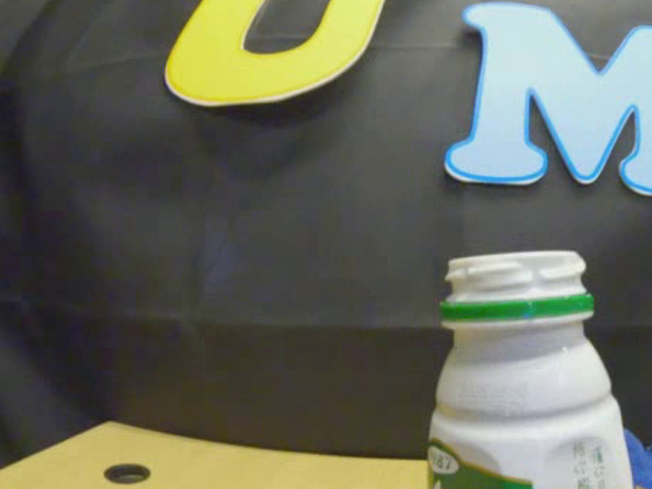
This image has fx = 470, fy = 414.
Query: Checking: how far is the spot at (x=514, y=250) from the spot at (x=342, y=238) (millimetres)? Return JSON.
Result: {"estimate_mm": 193}
Query: camera to the spot at (x=265, y=459) distance pls
Answer in millimetres. Return JSON.
Result: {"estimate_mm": 478}
Query: What distance separates the spot at (x=265, y=459) from the spot at (x=585, y=473) (millimetres)? Return JSON.
Result: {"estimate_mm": 475}
Query: Work out how far the spot at (x=342, y=238) is from the camera's viewpoint. Answer in millimetres. Return JSON.
Result: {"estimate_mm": 516}
Query: What's the depth to the spot at (x=514, y=250) (millimetres)? Return JSON.
Result: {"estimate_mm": 474}
Query: How far into the scene is the spot at (x=585, y=473), counting from the camera (millimetres)? Return JSON.
Result: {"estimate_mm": 77}
Query: How far is the spot at (x=393, y=17) from me, looking through this camera (millimetres)? Return JSON.
Result: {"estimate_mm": 547}
